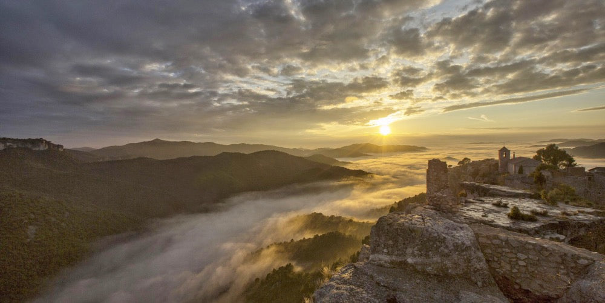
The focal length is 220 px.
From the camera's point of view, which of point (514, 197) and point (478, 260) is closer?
point (478, 260)

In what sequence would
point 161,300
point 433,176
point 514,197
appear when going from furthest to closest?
point 161,300 → point 514,197 → point 433,176

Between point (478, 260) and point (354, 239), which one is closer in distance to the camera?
point (478, 260)

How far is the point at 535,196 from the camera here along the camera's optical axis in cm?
1736

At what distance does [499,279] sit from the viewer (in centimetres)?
723

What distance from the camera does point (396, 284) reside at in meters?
6.89

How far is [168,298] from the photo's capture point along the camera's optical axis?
59.3m

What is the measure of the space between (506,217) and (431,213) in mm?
5901

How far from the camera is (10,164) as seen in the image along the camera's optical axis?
7975 centimetres

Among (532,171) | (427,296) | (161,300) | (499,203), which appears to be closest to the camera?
(427,296)

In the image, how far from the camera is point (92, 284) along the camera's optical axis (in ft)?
202

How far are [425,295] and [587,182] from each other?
3253 cm

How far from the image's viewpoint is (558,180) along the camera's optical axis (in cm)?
2511

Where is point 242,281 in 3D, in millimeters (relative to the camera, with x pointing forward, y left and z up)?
(57594, 15590, -33949)

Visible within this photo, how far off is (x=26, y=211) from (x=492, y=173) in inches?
4236

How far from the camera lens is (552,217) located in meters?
12.1

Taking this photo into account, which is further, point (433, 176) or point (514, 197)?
point (514, 197)

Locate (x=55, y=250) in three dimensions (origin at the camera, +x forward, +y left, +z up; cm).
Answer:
(5678, 6358, -2551)

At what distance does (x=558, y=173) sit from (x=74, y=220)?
106312mm

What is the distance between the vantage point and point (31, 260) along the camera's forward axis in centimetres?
5228

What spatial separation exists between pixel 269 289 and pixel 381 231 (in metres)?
43.3

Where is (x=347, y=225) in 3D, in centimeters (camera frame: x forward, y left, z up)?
(7994, -1637, -2691)

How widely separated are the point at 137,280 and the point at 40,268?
2287 cm
